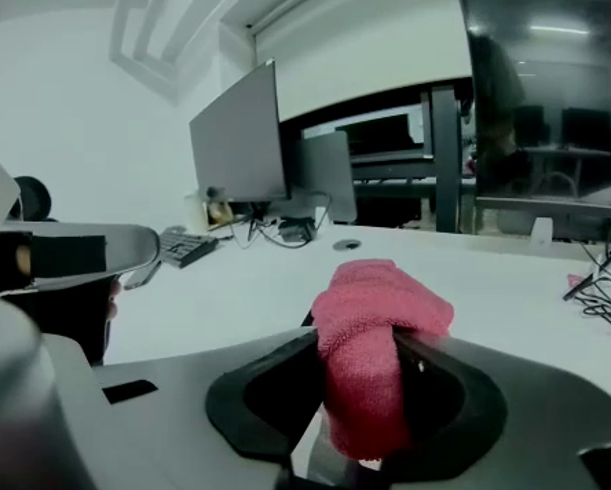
Of the pink cloth at (369, 353) and the spot at (502, 68), the one sitting further away is the spot at (502, 68).
Taking the spot at (267, 266) as the reference, the spot at (212, 97) is farther away by 20 inches.
Seen from the camera, the spot at (428, 310) lies at a depth of 4 inches.
The spot at (507, 127) sits 6 inches from the camera.
